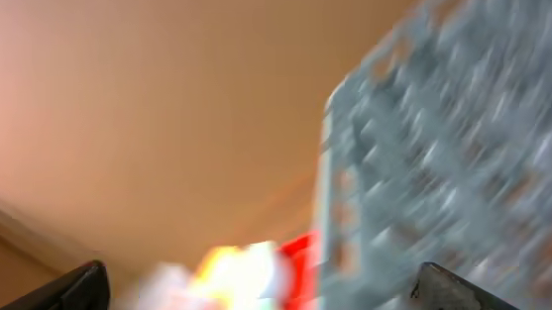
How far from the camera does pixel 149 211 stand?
2.793 feet

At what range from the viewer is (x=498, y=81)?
1.142 ft

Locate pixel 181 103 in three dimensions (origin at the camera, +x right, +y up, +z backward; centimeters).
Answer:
(-19.4, 10.6, -65.6)

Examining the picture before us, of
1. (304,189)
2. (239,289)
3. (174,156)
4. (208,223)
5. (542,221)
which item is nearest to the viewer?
(542,221)

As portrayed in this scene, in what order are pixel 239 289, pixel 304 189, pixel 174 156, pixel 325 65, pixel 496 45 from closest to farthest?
pixel 496 45 → pixel 239 289 → pixel 325 65 → pixel 304 189 → pixel 174 156

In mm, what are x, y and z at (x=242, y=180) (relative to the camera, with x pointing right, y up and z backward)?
(-79, -60, -744)

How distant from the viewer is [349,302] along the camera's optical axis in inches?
9.45

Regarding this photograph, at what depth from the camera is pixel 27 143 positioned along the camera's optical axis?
783 mm

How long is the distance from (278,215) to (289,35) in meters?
0.351

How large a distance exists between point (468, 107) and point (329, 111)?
16.9cm

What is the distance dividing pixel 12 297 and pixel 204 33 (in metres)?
0.899

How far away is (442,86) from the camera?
413 millimetres

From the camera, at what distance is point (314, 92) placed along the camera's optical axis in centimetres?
60.2

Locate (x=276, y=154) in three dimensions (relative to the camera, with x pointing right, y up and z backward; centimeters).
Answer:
(0.1, 0.2, -69.0)

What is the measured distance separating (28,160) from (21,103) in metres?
0.180

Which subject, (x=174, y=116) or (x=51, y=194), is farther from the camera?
(x=51, y=194)

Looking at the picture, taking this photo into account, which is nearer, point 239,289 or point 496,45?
point 496,45

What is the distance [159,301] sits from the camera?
29.64 inches

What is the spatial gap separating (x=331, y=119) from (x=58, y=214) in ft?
2.927

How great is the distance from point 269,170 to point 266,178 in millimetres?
24

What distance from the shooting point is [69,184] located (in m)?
0.842

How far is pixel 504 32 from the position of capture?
0.377 meters
